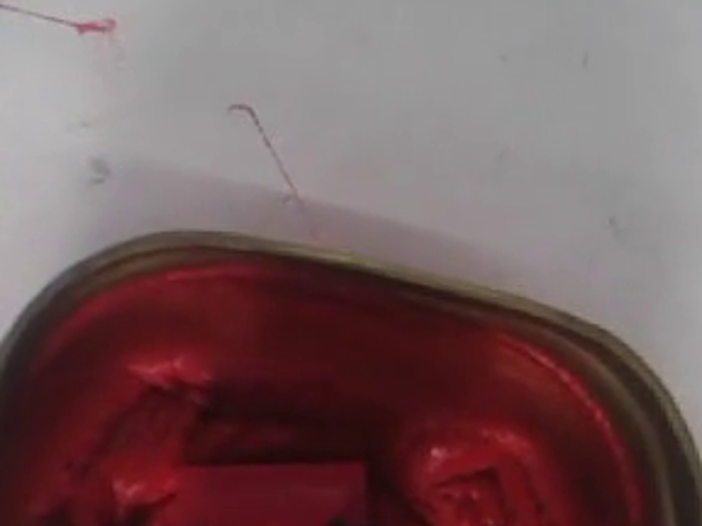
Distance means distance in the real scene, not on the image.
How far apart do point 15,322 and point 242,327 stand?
0.089ft

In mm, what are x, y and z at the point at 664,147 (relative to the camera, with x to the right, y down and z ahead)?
(40, -15, 160)

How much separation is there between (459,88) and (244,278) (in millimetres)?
41

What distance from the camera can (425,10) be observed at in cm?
15.9

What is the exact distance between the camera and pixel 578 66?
0.527ft

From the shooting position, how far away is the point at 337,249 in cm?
14.8

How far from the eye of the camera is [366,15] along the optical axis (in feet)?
0.516

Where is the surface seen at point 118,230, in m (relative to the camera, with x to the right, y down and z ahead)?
(-0.028, -0.004, 0.145)

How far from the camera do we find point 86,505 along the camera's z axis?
129mm

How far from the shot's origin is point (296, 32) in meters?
0.155

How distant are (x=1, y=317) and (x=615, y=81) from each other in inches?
3.32

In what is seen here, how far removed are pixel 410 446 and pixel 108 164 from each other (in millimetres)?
50

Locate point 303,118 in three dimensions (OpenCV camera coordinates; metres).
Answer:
(-0.006, -0.018, 0.152)

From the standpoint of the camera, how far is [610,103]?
0.526 feet

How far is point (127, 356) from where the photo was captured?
133 mm

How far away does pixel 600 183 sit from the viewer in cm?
15.7
